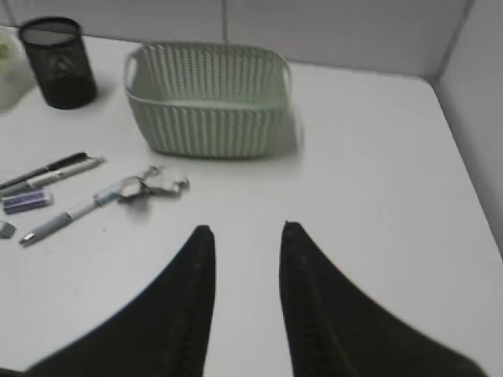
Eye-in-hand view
the waste paper at 161,182 sideways distance from gripper (centimeters; positive means right): -10.0
distance from camera to the waste paper at 161,182 (centimeters): 46.5
